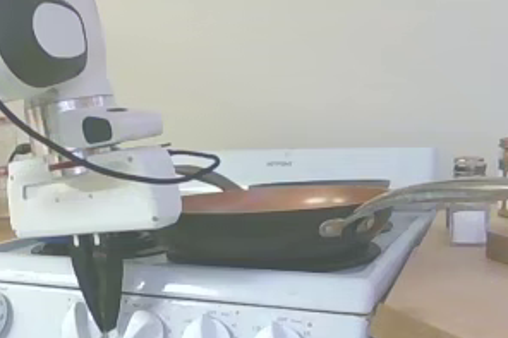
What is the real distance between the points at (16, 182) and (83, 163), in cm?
10.0
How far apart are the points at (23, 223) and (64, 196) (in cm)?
7.0
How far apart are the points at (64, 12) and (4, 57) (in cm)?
7.2
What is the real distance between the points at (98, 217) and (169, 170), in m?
0.080
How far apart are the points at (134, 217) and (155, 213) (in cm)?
2.4
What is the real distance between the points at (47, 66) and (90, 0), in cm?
12.1
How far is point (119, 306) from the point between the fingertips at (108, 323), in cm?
2.0
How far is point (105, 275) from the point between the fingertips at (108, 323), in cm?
5.5
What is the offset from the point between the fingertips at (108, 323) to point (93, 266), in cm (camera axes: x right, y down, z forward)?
-1.4, -5.7, -1.6
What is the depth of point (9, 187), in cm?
69.8
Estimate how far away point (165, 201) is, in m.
0.593
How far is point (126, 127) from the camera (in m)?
0.582
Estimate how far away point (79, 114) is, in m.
0.605
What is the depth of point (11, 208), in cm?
70.1
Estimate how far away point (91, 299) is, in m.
0.661
